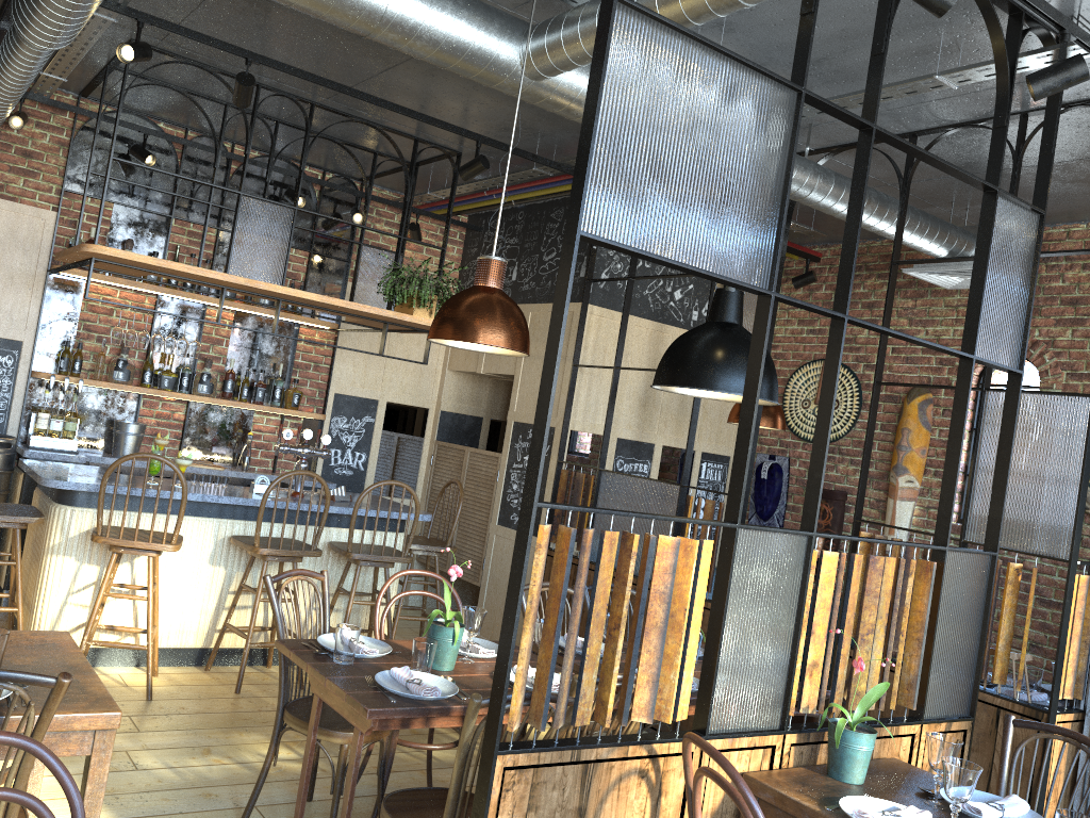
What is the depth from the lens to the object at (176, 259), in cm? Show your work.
Edge pixels: (176, 244), (174, 287)
Physical span across the line of sight ≈ 30.5 cm
Span in pixels = √((176 - 174)² + (287 - 244)²) = 43 px
Focal length ≈ 940 px
Distance from the camera = focal length × physical span / span in pixels = 940 × 30.5 / 43 = 666.7 cm
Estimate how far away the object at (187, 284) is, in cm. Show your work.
Edge pixels: (190, 253), (188, 291)
Physical span across the line of sight ≈ 27.2 cm
Span in pixels = √((190 - 188)² + (291 - 253)²) = 38 px
Distance from the camera = focal length × physical span / span in pixels = 940 × 27.2 / 38 = 672.8 cm
